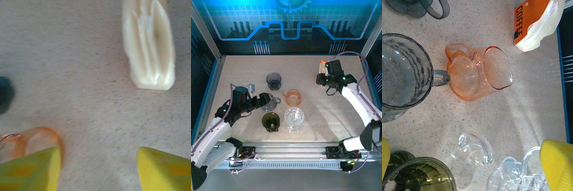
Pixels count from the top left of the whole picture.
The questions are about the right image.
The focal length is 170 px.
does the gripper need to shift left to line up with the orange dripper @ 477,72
no
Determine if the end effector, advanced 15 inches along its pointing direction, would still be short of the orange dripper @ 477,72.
no
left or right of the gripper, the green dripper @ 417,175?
left
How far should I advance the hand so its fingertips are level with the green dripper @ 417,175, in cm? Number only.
7.5
